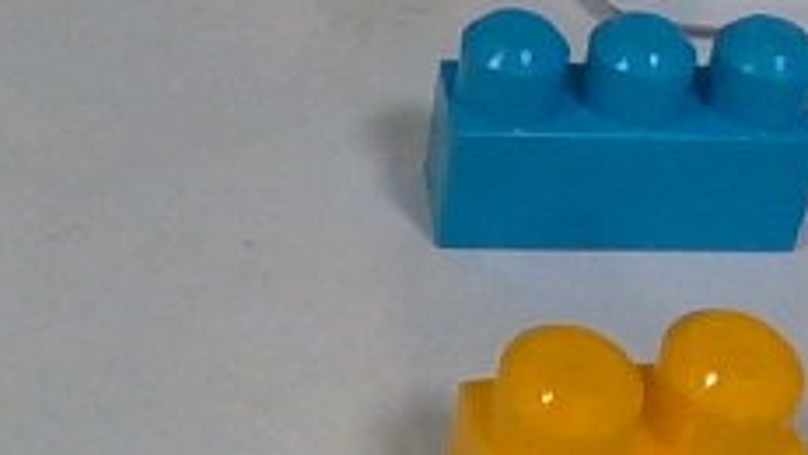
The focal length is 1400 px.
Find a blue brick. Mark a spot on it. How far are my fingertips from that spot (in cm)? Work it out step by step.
Where the fingertips would meet: at (458, 294), depth ≈ 10.2 cm
Blue brick: at (634, 145), depth ≈ 34.9 cm
Ahead = object depth − fingertip depth = 34.9 − 10.2 = 24.7 cm
Right of the fingertips ≈ 6.9 cm
Down from the fingertips ≈ 0.8 cm
Straight-line distance = √(ahead² + right² + down²) = √(24.7² + 6.9² + 0.8²) = 25.7 cm
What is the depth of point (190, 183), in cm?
38.6
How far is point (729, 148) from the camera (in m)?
0.35
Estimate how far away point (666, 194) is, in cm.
35.9
